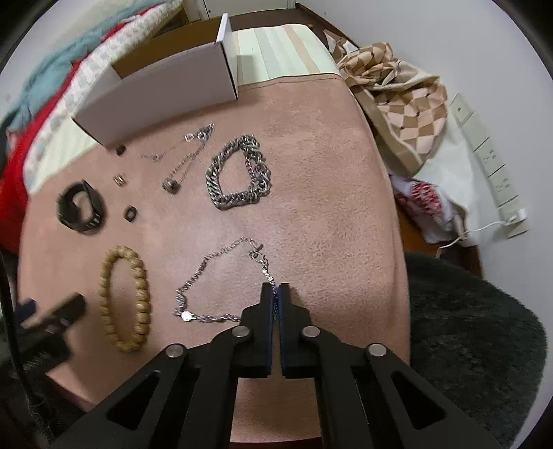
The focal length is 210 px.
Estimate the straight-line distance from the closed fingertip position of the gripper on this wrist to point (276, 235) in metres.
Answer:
0.039

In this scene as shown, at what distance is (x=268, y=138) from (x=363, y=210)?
95 millimetres

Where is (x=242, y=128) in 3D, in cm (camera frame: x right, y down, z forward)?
(-2.9, -9.4, 17.1)

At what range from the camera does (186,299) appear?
0.447 ft

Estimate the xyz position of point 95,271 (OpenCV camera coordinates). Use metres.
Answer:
(-0.174, 0.035, 0.149)

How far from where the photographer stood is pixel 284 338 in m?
0.078

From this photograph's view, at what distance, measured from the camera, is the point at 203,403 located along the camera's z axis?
0.142 ft

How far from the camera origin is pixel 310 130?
0.540 ft

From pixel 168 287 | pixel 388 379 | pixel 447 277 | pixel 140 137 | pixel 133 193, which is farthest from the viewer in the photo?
pixel 447 277

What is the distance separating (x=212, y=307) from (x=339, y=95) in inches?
8.75

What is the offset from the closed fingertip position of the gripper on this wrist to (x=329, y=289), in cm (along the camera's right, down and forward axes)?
(3.4, -0.1, 0.2)

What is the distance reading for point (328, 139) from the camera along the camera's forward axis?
0.161 m

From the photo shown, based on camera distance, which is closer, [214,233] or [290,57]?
[214,233]

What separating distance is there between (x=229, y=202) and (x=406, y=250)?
60.4 centimetres

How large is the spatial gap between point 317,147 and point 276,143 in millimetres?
33

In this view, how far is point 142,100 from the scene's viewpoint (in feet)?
0.493

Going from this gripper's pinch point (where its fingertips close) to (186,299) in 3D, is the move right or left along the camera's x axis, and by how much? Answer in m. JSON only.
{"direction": "left", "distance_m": 0.063}

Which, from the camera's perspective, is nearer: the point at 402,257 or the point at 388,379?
the point at 388,379

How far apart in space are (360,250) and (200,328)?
0.122 metres

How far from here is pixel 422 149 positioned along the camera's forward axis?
42.3 cm

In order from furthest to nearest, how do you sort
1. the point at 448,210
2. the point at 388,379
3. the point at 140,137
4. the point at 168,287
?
the point at 448,210
the point at 140,137
the point at 168,287
the point at 388,379

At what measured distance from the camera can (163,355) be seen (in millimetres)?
61

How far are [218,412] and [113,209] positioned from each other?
7.97 inches

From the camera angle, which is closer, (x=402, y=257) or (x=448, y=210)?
(x=402, y=257)

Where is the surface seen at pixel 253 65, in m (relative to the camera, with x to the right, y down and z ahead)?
(-0.026, -0.209, 0.200)

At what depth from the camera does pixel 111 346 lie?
12.9 centimetres

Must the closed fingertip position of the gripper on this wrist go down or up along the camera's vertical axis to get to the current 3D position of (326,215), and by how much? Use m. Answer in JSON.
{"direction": "up", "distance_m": 0.050}
